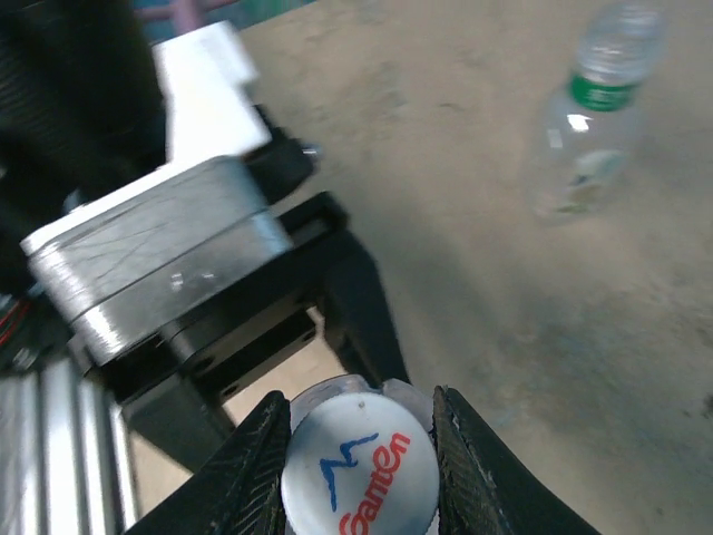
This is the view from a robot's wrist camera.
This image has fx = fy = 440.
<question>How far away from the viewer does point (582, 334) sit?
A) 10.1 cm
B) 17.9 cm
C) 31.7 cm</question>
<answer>C</answer>
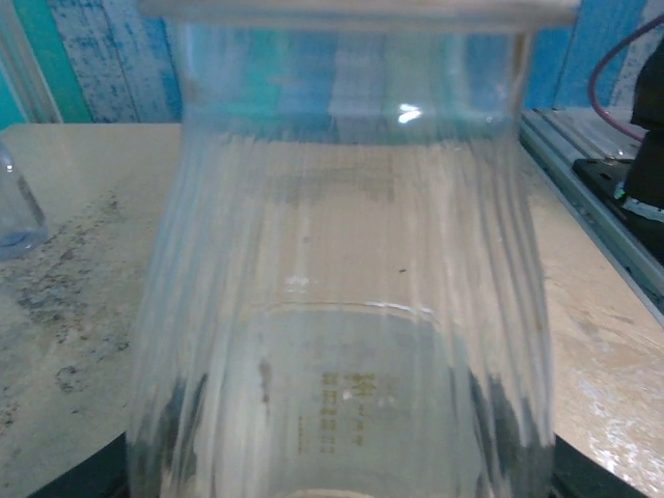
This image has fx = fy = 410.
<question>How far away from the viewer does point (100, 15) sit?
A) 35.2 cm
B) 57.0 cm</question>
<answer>B</answer>
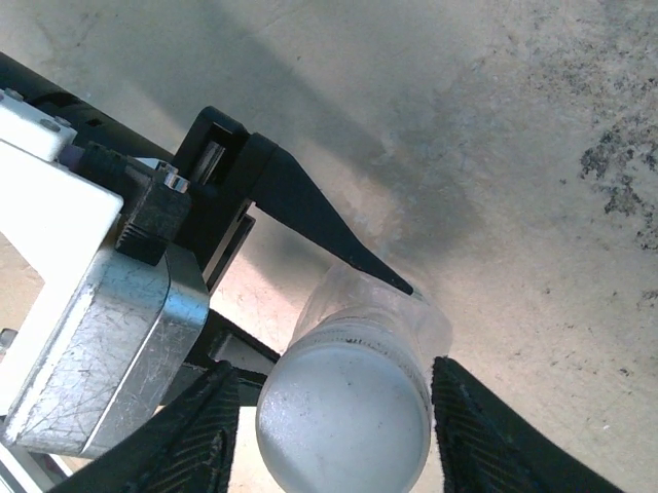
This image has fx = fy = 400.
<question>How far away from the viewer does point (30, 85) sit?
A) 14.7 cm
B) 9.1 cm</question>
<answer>A</answer>
